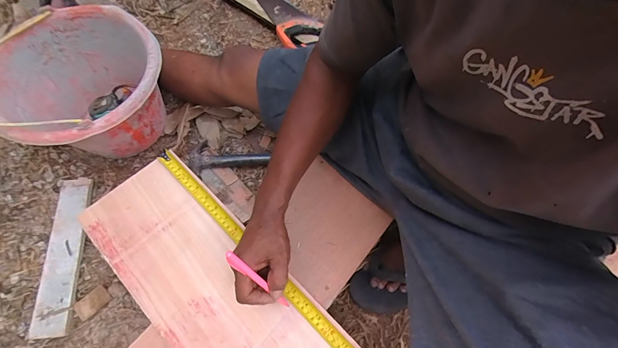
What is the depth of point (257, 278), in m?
0.41
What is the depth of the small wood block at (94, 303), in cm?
58.9
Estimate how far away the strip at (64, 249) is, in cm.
61.8
